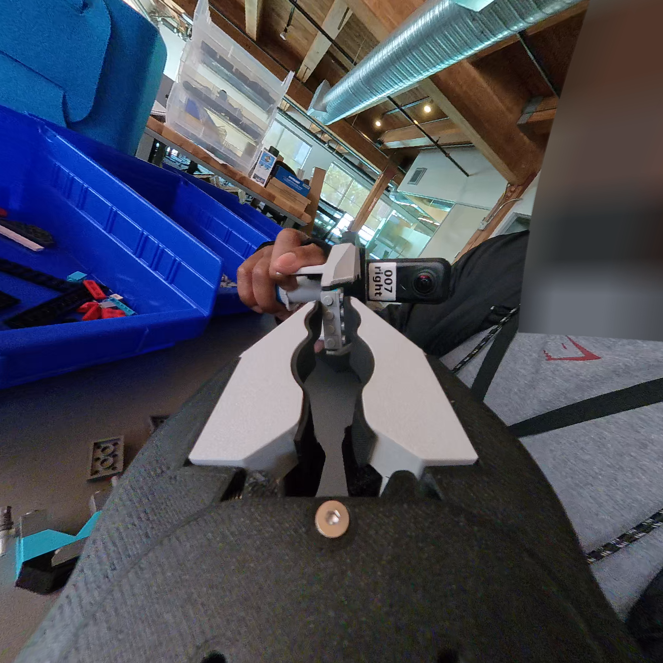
- Give me the range from the camera to the counter at pixel (89, 405). Measure in millimetres. No need to be exact.
- 190 millimeters
- What's the camera's distance to the ribbed silver duct at pixel (412, 54)? Measure in millimetres. No need to be exact.
- 2394 millimeters
- Distance from point (652, 514) to the ribbed silver duct at pixel (412, 54)? Measure in millimetres. No need to be exact.
- 3377 millimeters
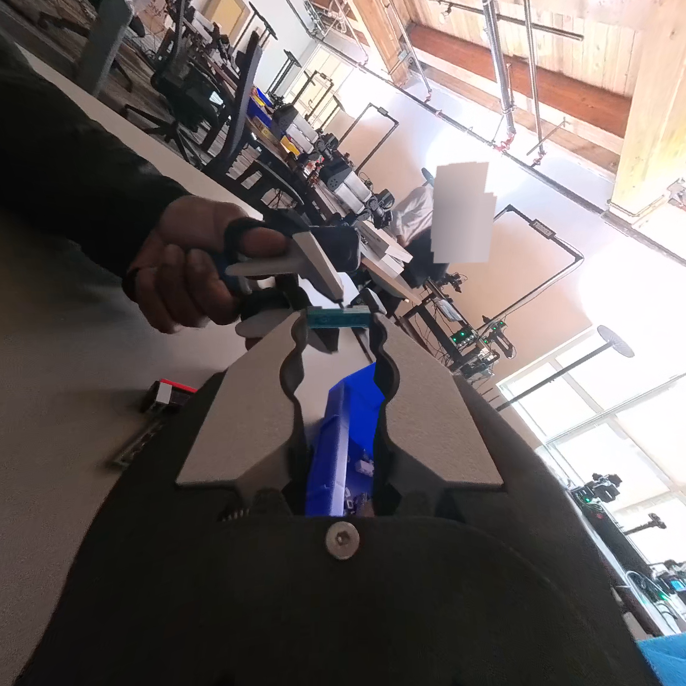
- Give me the range from the camera to the teal-and-grey brick strip at pixel (338, 320). Measure in millimetres. No need to be exact.
- 143 millimeters
- What's the camera's distance to point (674, 516)? Measure in millimetres. No need to be exact.
- 2557 millimeters
- Distance from the teal-and-grey brick strip at pixel (338, 320) to point (500, 83)? Measure in millimetres. No need to be exact.
- 4593 millimeters
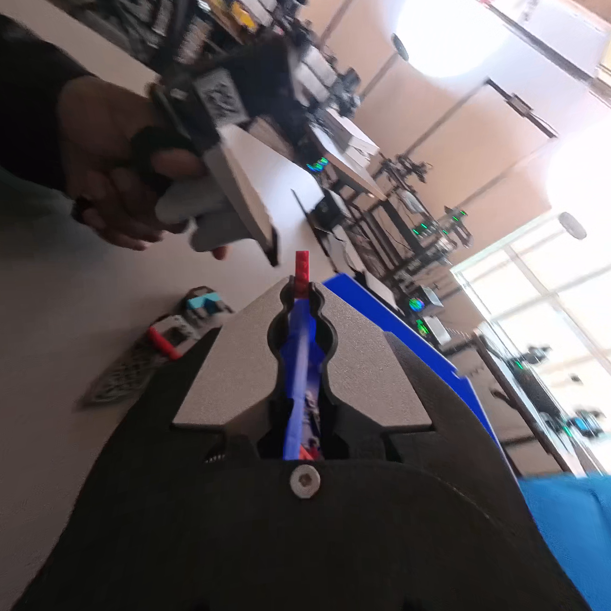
- Give me the range from the camera to the small red brick at pixel (302, 269). Measure in millimetres. No need to be exact.
- 146 millimeters
- What's the camera's distance to point (476, 155)? Measure in millimetres. No need to be exact.
- 3158 millimeters
- Distance from the small red brick at pixel (302, 269) to point (476, 155)? Measure in millimetres. No need to be exact.
- 4108 millimeters
